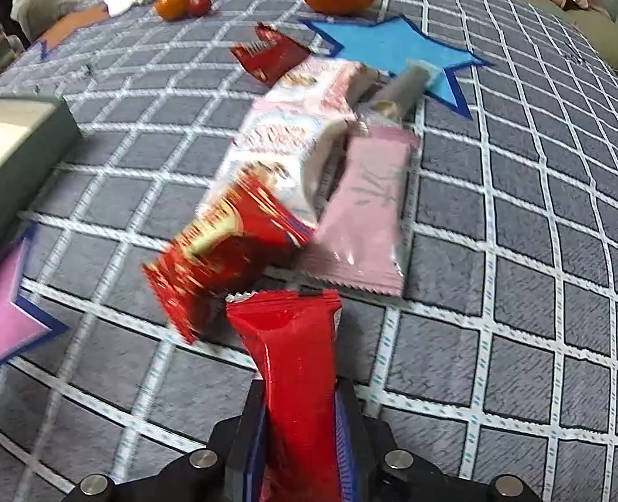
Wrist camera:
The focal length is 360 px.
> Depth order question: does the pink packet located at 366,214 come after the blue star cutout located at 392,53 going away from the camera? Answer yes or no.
no
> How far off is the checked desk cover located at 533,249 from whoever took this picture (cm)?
roughly 16.1 cm
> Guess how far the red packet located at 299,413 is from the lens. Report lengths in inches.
roughly 4.0 in
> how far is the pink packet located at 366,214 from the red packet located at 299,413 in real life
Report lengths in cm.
roughly 8.5 cm
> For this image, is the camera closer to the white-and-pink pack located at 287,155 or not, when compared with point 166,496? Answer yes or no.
no
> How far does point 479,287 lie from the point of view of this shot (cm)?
roughly 14.9 cm
